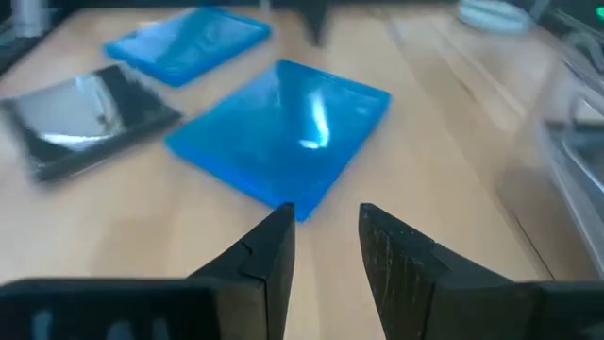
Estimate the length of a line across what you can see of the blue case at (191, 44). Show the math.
True span ≈ 17.6 cm
Edge pixels: (134, 67), (256, 20)
Span in the image = √((256 - 134)² + (67 - 20)²) = 131 px
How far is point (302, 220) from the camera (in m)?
0.21
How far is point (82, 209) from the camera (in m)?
0.22
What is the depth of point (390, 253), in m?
0.08
